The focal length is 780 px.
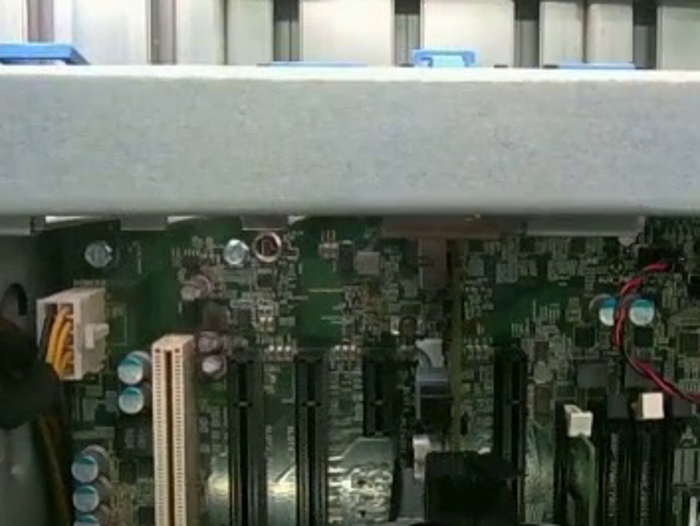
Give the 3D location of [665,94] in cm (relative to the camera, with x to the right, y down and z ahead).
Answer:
(3.7, -2.0, 8.7)

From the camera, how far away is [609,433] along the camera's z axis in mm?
234

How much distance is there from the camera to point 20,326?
0.237 m

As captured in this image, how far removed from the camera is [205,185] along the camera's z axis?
0.295 ft

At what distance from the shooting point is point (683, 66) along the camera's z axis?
0.820 ft

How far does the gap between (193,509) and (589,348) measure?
132mm

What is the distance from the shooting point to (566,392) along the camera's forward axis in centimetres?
24.2

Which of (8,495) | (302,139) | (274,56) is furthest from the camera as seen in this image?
(274,56)

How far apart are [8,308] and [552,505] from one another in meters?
0.172

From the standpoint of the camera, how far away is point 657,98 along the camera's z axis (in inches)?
3.42

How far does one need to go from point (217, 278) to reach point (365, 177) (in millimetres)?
162

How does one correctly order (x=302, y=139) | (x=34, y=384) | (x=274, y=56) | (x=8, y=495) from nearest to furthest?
(x=302, y=139) < (x=34, y=384) < (x=8, y=495) < (x=274, y=56)

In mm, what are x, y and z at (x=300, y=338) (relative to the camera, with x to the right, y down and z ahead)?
(-15, 23, 245)

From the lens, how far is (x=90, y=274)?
0.247 metres

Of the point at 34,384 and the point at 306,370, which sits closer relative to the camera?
the point at 34,384

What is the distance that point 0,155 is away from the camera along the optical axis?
91 millimetres

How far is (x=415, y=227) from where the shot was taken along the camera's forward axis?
12.7cm

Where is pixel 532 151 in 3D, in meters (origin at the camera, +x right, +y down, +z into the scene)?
(0.021, -0.013, 0.088)

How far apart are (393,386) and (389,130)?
16.5 centimetres

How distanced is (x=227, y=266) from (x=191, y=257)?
0.011 metres

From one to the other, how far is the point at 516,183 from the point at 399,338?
158 mm

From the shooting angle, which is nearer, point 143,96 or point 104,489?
point 143,96
